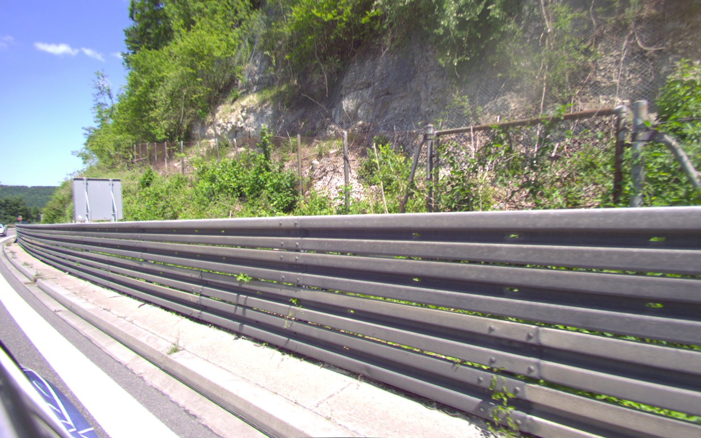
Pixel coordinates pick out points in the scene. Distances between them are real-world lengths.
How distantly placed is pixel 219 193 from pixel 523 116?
37.2 feet

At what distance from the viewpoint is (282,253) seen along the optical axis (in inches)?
186

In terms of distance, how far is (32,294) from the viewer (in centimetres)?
768

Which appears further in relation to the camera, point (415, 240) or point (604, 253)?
point (415, 240)

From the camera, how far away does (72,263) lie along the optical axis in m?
9.58

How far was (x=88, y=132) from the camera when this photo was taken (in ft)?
173

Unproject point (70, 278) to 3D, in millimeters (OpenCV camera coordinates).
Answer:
(-7057, 1519, 9360)

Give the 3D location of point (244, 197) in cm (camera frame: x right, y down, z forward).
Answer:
(-315, -62, 1142)

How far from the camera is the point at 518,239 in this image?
2.08 m

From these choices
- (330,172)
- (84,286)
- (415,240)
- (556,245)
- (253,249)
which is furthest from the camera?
(330,172)

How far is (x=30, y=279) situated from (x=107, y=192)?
3.04 m

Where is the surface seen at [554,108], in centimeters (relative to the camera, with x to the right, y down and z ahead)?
(192, -97, 334)

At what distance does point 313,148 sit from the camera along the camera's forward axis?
49.4ft

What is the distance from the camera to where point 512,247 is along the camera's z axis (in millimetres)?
2114

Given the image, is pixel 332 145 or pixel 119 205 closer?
pixel 119 205

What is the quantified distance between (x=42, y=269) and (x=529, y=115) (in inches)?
555

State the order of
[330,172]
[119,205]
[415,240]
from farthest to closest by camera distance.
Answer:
[119,205] > [330,172] > [415,240]

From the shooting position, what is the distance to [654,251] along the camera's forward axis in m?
1.71

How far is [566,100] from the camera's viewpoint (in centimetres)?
338

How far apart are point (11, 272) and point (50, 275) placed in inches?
117

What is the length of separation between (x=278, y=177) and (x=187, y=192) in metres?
6.47

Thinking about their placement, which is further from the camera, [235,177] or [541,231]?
[235,177]

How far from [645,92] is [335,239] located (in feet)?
8.60
